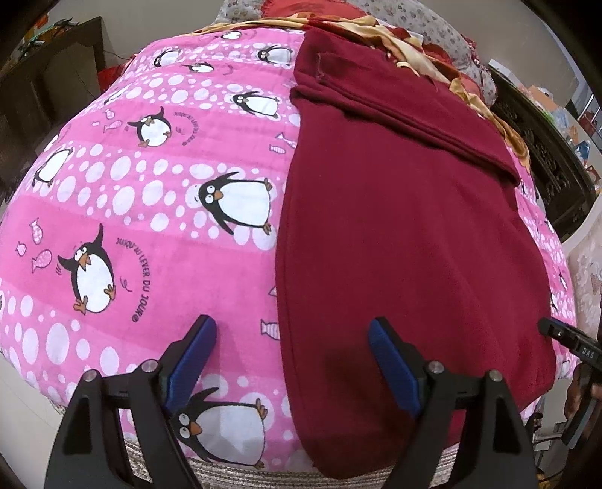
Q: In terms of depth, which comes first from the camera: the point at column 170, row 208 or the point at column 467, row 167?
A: the point at column 170, row 208
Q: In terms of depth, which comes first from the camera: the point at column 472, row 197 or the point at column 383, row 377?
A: the point at column 383, row 377
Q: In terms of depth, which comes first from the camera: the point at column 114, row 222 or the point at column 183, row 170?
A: the point at column 114, row 222
